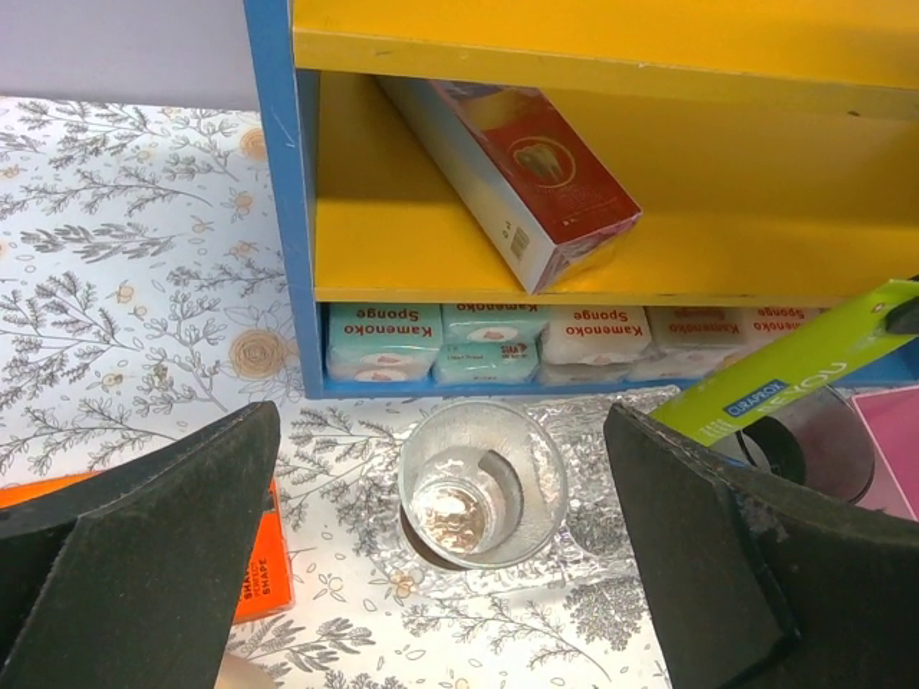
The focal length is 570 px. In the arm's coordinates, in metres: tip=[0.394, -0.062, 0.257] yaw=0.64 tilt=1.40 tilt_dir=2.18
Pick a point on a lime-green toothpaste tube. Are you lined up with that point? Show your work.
Lime-green toothpaste tube: at (847, 338)
Going straight down, the gripper lands at: (379, 563)
Error right in the image ≈ 0.146 m
Error up in the image ≈ 0.044 m
Image right, in the arm's axes = (cos(yaw), sin(yaw)) = (cos(0.64), sin(0.64)) = (0.802, 0.597)
Image up, in the arm's axes = (-sin(yaw), cos(yaw)) = (-0.597, 0.802)
Move = error right * image right + error up * image up = 0.146 * (0.802, 0.597) + 0.044 * (-0.597, 0.802) = (0.091, 0.122) m
Goal = tip + move = (0.394, -0.062) + (0.091, 0.122) = (0.485, 0.060) m
Length of the move = sqrt(0.091^2 + 0.122^2) = 0.152 m
Lined up (within 0.02 m)? 0.152 >= 0.02, so no
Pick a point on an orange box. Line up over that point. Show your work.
Orange box: at (266, 594)
Going straight down, the gripper lands at: (379, 563)
Error right in the image ≈ -0.063 m
Error up in the image ≈ -0.023 m
Image right, in the arm's axes = (cos(yaw), sin(yaw)) = (cos(0.64), sin(0.64)) = (0.802, 0.597)
Image up, in the arm's axes = (-sin(yaw), cos(yaw)) = (-0.597, 0.802)
Move = error right * image right + error up * image up = -0.063 * (0.802, 0.597) + (-0.023) * (-0.597, 0.802) = (-0.037, -0.056) m
Goal = tip + move = (0.394, -0.062) + (-0.037, -0.056) = (0.357, -0.118) m
Length of the move = sqrt((-0.037)^2 + (-0.056)^2) = 0.067 m
Lined up already (within 0.02 m)? 0.067 >= 0.02, so no
